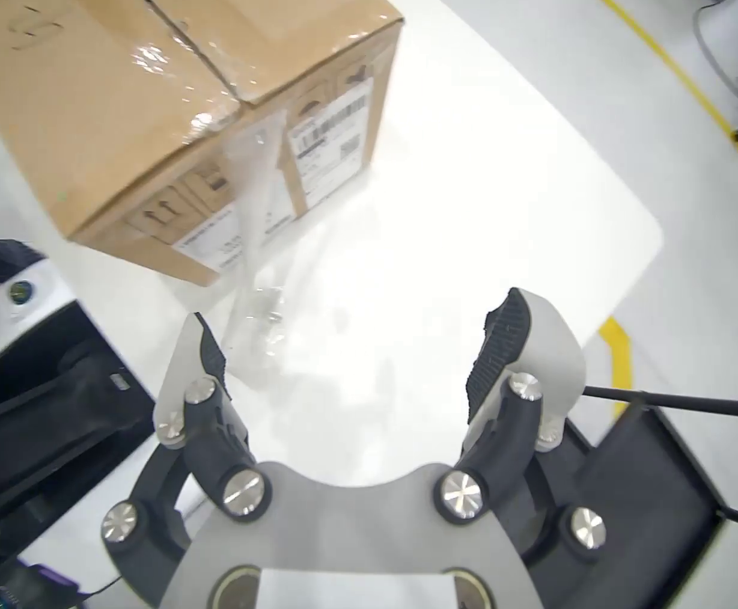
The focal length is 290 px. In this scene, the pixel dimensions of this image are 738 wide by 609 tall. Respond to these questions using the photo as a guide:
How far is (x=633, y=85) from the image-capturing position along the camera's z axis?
1.25 m

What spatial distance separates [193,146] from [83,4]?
0.14 m

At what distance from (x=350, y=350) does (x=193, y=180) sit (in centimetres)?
20.6

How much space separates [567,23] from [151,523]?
2122mm

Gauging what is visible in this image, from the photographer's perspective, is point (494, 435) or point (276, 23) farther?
point (276, 23)

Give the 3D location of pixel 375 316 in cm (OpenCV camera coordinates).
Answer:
(0.3, 1.4, 31.4)

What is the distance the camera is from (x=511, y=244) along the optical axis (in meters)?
0.34

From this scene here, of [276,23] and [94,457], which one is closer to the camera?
[276,23]

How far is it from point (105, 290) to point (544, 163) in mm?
534

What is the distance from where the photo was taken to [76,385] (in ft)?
1.79

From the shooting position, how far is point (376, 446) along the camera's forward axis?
299 millimetres

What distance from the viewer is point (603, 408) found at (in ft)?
3.29

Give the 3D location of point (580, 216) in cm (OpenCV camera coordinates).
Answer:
(26.6, -11.1, 35.6)

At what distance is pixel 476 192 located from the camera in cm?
34.4

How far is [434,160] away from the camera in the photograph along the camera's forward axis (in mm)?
343

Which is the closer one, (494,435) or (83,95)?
(494,435)

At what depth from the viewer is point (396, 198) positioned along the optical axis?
0.33 meters

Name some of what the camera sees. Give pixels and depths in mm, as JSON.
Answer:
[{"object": "box", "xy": [189, 98], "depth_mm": 151}]
